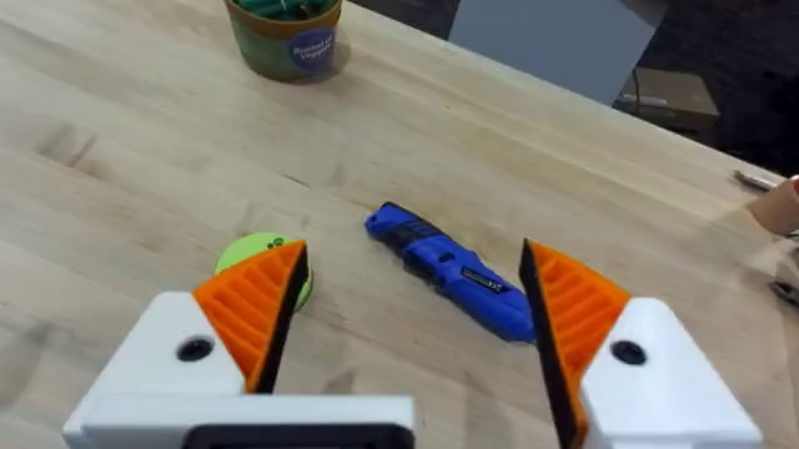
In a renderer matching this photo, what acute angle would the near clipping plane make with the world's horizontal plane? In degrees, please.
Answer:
28 deg
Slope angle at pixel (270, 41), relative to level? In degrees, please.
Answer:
88 deg
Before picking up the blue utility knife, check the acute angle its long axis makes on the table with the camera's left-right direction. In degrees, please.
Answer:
40 deg
